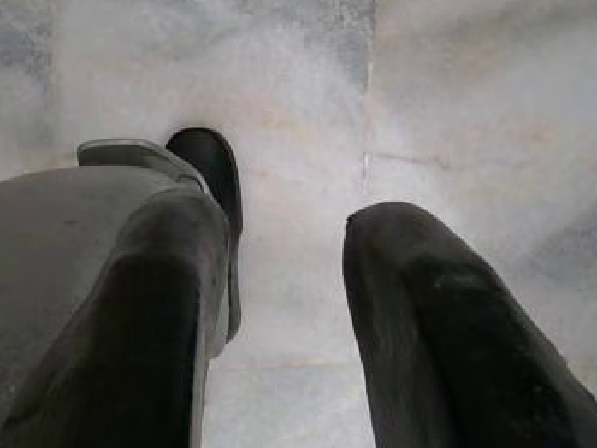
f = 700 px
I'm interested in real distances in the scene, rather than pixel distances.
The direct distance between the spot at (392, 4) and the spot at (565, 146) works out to 20 cm.
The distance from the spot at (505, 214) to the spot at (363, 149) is 14 cm.
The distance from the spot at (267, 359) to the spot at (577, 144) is 34 cm.
